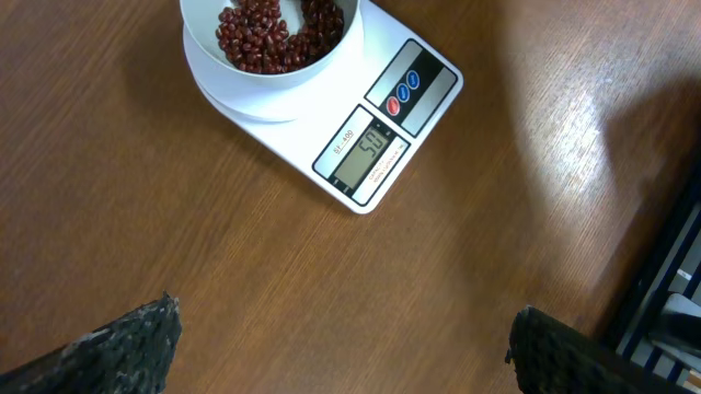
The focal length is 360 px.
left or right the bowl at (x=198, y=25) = left
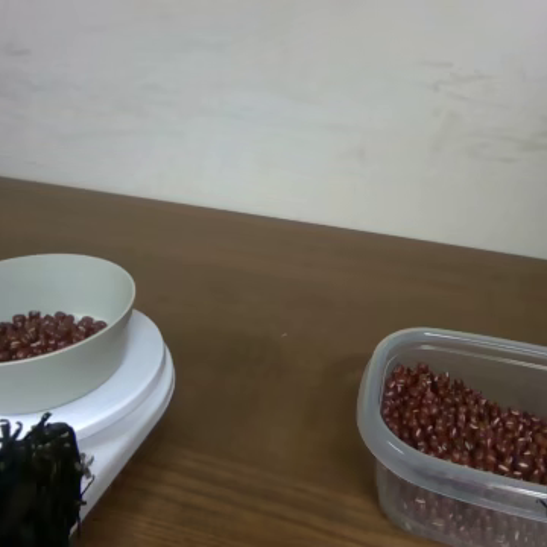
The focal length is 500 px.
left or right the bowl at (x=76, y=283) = left
